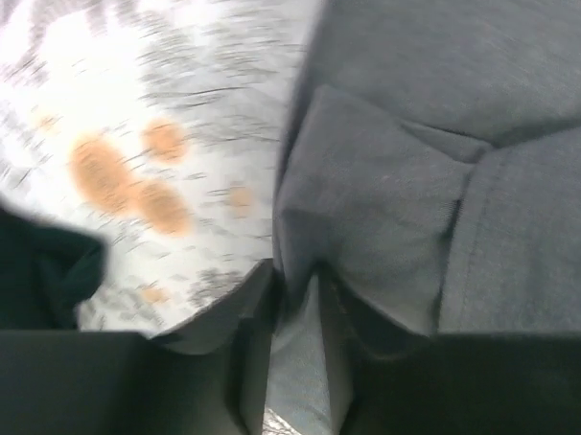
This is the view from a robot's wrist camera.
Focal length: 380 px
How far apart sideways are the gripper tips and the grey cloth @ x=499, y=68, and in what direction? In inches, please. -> Close to 2.7 inches right.
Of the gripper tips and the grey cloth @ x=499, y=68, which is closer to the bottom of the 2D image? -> The gripper tips are nearer the bottom of the 2D image than the grey cloth @ x=499, y=68.
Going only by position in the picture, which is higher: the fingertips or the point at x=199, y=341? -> In the picture, the fingertips appear higher than the point at x=199, y=341.
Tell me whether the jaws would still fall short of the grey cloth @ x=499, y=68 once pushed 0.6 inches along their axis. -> Yes
